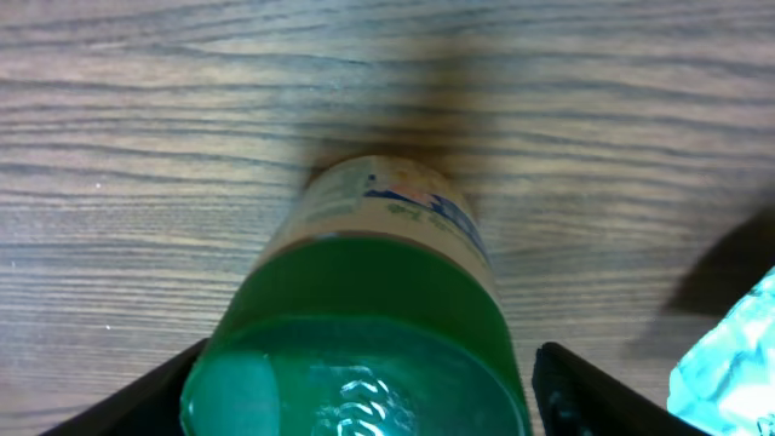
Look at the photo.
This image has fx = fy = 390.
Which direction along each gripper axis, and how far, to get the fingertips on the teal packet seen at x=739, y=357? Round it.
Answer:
0.11 meters to the right / 0.02 meters down / 0.02 meters forward
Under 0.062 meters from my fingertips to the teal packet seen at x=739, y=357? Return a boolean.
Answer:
false
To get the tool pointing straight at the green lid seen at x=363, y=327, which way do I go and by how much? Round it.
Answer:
0.00 meters to the left / 0.03 meters up
